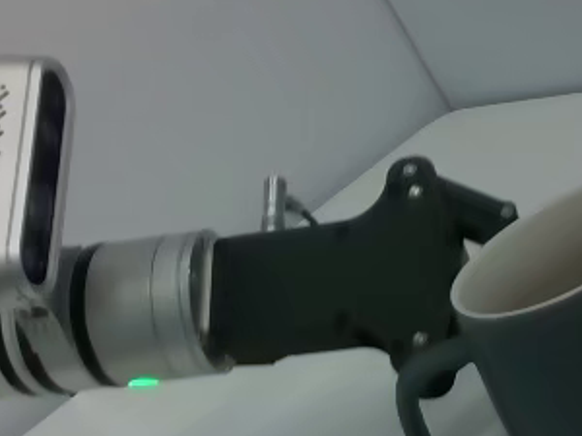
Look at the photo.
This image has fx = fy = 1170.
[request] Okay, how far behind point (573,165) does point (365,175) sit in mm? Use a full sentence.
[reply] The extra depth of point (365,175) over point (573,165) is 243 mm.
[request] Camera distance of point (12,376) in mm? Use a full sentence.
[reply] In camera coordinates, point (12,376) has a depth of 451 mm.
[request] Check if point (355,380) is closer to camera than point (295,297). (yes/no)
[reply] no
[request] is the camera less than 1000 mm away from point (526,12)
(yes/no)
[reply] yes
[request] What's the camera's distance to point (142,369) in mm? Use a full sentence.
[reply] In camera coordinates, point (142,369) has a depth of 438 mm.
